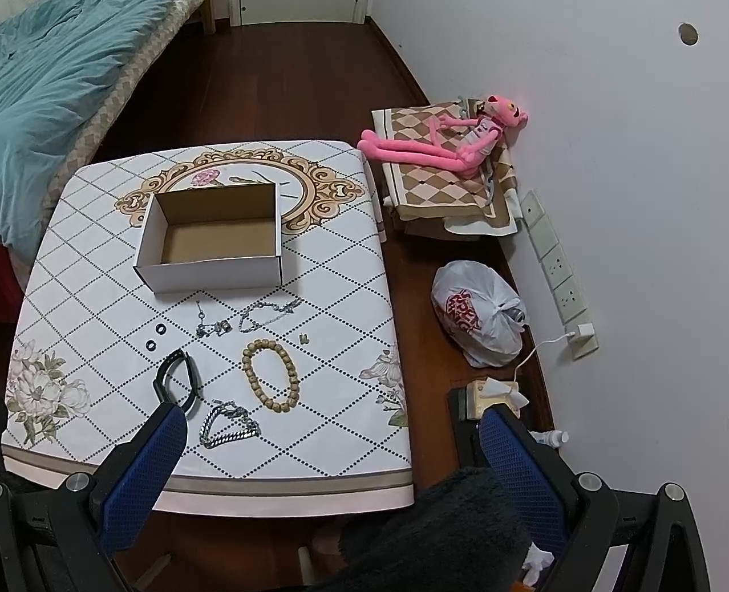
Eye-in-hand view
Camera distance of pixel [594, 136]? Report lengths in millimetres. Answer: 582 millimetres
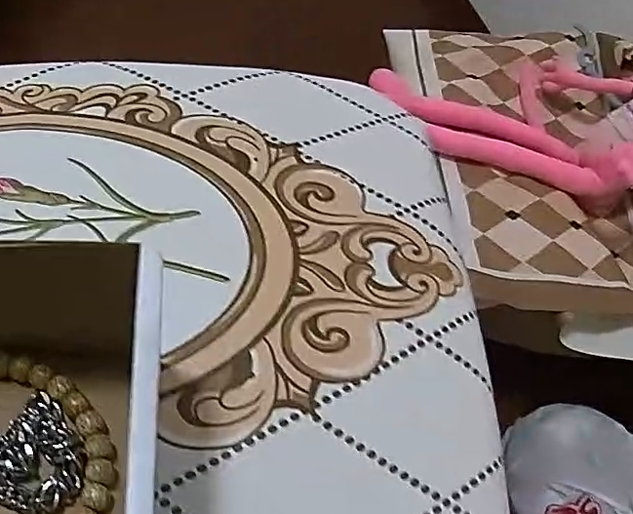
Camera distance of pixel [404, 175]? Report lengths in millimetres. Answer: 302 millimetres
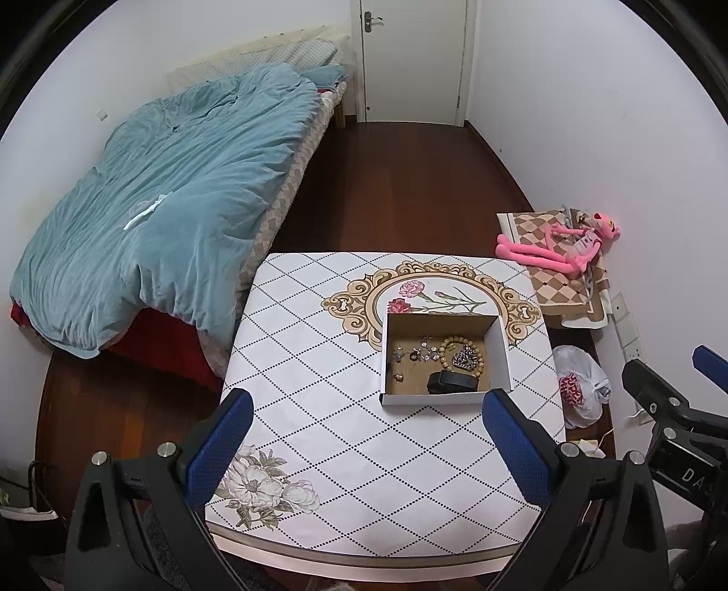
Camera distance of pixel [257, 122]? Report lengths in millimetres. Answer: 728 millimetres
